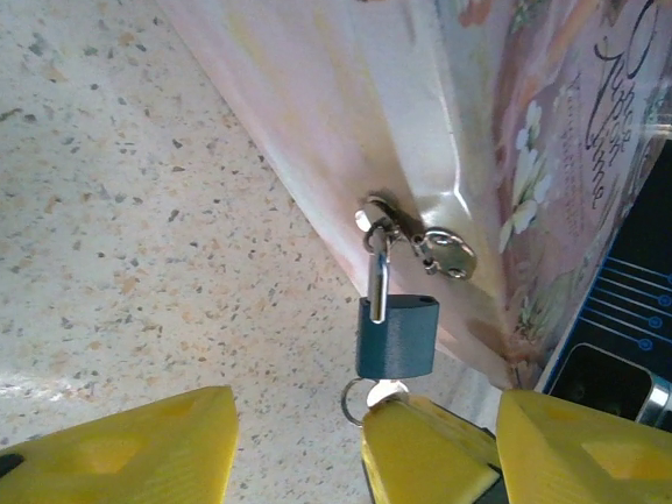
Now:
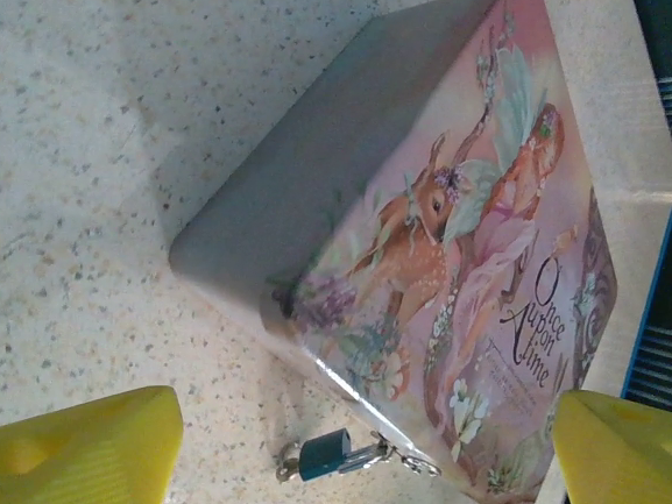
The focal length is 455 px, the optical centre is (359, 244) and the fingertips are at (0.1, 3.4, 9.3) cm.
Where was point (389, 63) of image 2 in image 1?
out of view
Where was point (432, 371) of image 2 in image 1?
[517, 37]
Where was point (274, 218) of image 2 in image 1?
out of view
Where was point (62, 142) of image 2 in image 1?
out of view
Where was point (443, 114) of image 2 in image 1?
out of view
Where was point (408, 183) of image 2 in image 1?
out of view
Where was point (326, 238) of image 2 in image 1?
out of view
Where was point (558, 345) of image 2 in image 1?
[619, 158]
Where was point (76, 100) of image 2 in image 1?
out of view
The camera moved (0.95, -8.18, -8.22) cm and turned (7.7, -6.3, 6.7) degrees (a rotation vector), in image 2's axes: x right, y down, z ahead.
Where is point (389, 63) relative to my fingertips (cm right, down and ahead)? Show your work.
In image 1: out of view, so can't triangulate
Depth ≈ 18.5 cm
Right of the camera = (x - centre x) · depth / focal length = (389 - 359) · 18.5 / 455 = 1.2 cm
Down from the camera = (y - centre y) · depth / focal length = (63 - 244) · 18.5 / 455 = -7.4 cm
Offset = (right, down, depth) - fingertips = (1.2, -7.4, 18.5) - (0.1, 3.4, 9.3) = (1.1, -10.8, 9.2) cm
Is that point where the fingertips would close? no
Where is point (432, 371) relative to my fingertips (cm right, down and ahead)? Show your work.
In image 1: (517, 37)
Lens distortion: small
Without the rotation = (517, 37) rotated by (-7.7, 6.3, -6.7) degrees = (543, 81)
Shift in y = 81 - 371 = -290 px
Pixels from centre = 81 - 244 = -163 px
Depth = (focal length · move down - pixels from centre · move ahead) / shift = (455 · (-8.18) - (-163) · (-8.22)) / (-290) = (-3721.9 - 1339.86) / (-290) = -5061.76 / (-290) = 17.5 cm
Right of the camera = (x - centre x) · depth / focal length = (432 - 359) · 17.5 / 455 = 2.8 cm
Down from the camera = (y - centre y) · depth / focal length = (371 - 244) · 17.5 / 455 = 4.9 cm
Offset = (right, down, depth) - fingertips = (2.8, 4.9, 17.5) - (0.1, 3.4, 9.3) = (2.7, 1.5, 8.2) cm
Is that point where the fingertips would close? no
